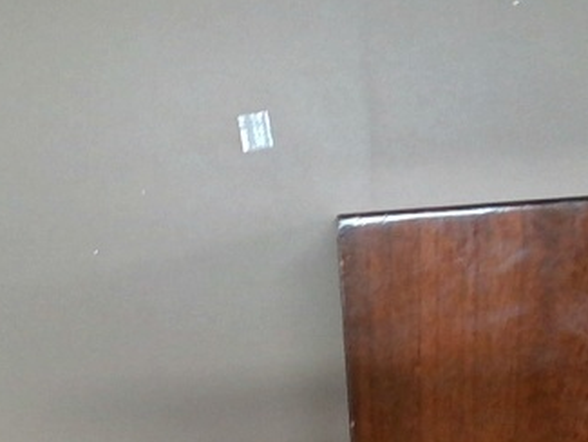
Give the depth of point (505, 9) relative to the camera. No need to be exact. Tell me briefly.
Point (505, 9) sits about 0.58 m away.
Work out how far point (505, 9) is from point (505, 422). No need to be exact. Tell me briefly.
Roughly 0.35 m.
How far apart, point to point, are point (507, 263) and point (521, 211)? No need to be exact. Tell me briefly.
About 0.03 m apart.
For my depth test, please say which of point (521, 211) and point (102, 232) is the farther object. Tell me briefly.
I'd go with point (102, 232).
